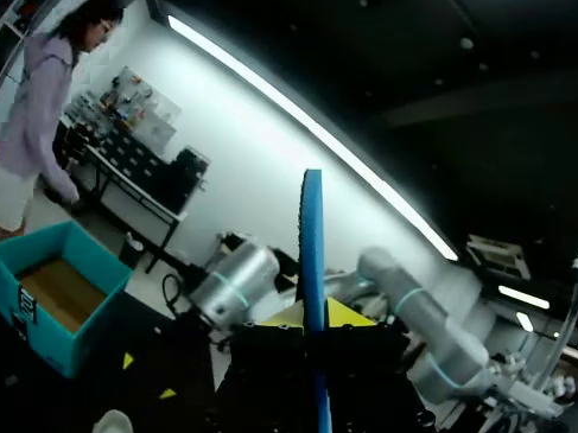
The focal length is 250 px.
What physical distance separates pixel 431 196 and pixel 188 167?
140.19 inches

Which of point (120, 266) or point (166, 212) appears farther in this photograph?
point (166, 212)

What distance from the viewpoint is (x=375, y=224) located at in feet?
12.276

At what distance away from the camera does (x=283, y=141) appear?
318.3 cm

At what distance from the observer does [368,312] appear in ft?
12.408

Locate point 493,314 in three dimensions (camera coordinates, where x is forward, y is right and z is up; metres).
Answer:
(5.307, 6.057, -3.154)

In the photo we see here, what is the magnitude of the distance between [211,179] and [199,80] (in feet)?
4.397

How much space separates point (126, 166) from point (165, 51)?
170.7 cm

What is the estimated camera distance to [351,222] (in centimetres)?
359.4

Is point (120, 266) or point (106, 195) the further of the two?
point (106, 195)

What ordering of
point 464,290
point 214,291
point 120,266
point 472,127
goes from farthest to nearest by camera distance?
point 464,290 → point 472,127 → point 120,266 → point 214,291

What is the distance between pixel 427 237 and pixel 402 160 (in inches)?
68.24

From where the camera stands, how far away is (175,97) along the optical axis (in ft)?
8.878

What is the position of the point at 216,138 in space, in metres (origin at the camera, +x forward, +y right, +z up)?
(2.919, -0.916, 0.953)

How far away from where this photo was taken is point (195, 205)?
2926mm

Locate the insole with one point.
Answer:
(315, 271)

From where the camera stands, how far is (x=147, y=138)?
2.348 m

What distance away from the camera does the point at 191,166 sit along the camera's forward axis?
2502 mm
